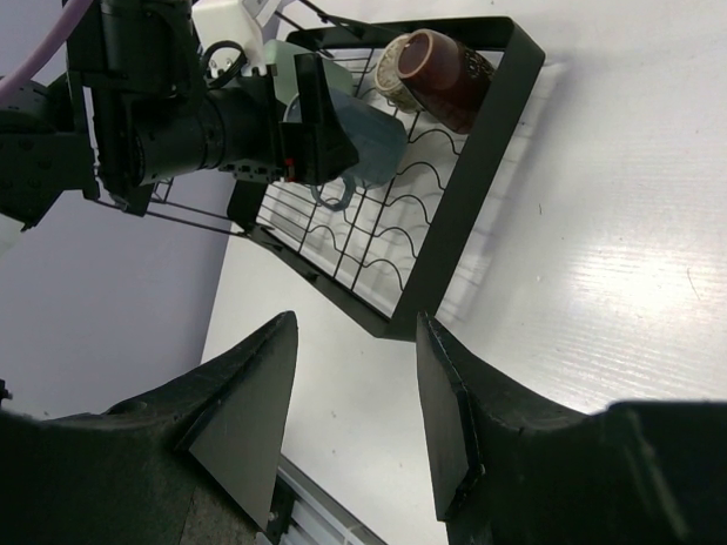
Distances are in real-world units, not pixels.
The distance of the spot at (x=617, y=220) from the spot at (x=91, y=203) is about 73.4 centimeters.
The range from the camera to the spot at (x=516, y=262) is 39.5 centimeters.
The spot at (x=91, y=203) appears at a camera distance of 72.6 centimeters.
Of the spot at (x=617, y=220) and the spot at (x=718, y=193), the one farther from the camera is the spot at (x=617, y=220).
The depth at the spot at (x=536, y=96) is 40.7 centimeters.
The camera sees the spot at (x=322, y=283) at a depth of 51.1 centimeters.
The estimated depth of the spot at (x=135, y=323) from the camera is 79.5 centimeters.
